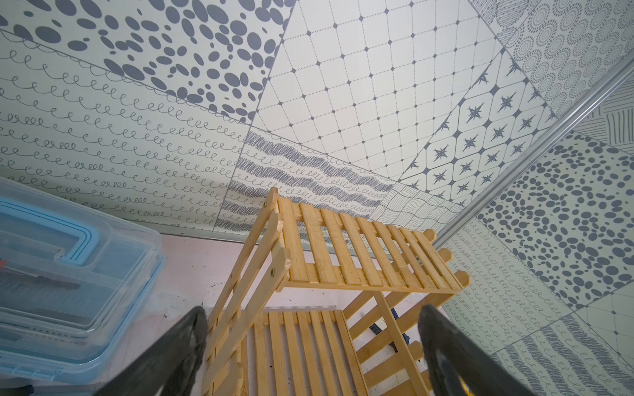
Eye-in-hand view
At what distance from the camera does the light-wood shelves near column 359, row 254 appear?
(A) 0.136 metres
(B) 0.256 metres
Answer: B
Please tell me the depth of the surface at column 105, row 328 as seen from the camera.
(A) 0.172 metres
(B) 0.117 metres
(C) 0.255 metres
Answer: C
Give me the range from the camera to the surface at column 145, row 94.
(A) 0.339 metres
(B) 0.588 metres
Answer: A
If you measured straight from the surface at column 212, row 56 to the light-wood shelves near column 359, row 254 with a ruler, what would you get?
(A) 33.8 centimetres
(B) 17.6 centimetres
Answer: A
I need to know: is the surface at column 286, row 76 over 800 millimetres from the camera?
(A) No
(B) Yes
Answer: A
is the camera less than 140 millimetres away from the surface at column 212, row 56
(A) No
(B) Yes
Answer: A
